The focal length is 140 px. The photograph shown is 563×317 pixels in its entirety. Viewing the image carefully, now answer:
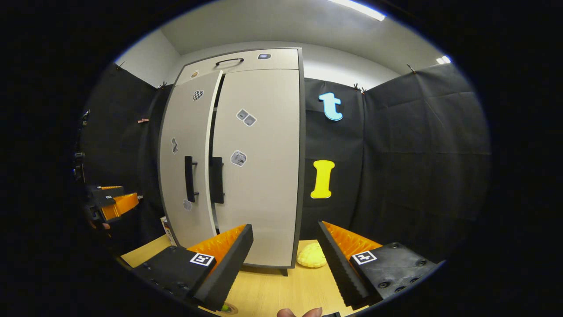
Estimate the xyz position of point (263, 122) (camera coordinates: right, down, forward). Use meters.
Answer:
(-0.049, -0.119, 0.353)

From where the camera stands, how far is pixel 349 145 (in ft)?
3.362

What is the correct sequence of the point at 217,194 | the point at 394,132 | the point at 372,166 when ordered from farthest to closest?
the point at 372,166 > the point at 394,132 > the point at 217,194

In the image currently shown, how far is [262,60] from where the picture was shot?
377mm

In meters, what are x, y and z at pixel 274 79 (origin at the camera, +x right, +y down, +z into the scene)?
(-0.023, -0.280, 0.355)

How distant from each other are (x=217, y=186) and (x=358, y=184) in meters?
1.102

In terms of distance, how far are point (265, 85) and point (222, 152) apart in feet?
0.815

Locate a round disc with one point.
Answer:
(225, 307)

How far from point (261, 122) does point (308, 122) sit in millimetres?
707

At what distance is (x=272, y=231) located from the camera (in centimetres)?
36.5

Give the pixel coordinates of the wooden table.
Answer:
[273,290]

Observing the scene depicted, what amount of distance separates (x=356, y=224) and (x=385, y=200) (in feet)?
1.257

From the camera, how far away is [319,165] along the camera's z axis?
989 mm

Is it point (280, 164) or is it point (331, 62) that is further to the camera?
point (331, 62)

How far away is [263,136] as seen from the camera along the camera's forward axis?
1.162ft

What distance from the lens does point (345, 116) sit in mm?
1015

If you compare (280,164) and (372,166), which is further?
(372,166)

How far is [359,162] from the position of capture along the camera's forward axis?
1.043 meters

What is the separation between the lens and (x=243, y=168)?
0.348 metres
